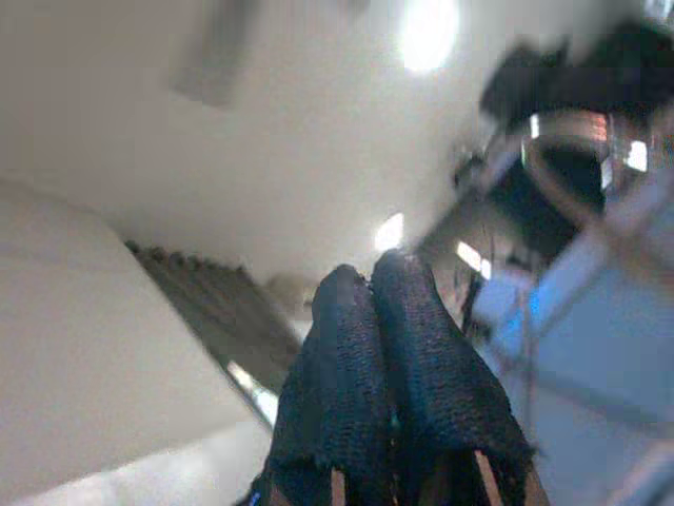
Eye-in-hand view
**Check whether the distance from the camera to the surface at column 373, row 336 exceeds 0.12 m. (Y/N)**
N

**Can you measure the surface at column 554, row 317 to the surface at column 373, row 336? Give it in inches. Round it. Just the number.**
20

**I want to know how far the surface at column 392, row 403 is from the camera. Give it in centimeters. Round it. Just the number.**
6

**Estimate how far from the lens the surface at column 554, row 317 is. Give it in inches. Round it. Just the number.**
20

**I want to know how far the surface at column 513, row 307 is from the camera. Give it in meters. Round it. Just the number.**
0.49

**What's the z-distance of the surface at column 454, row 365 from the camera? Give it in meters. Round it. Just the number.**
0.06

